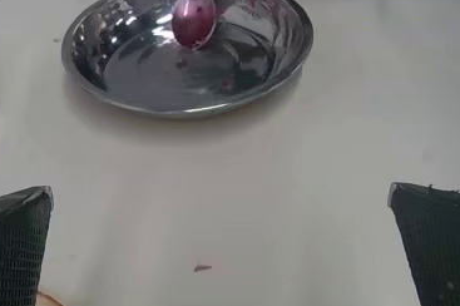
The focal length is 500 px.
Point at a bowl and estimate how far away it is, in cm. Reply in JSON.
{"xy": [122, 53], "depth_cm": 30.2}
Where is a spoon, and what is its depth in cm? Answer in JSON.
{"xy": [194, 19], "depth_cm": 29.7}
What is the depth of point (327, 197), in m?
0.21
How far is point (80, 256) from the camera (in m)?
0.20
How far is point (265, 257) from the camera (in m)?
0.20
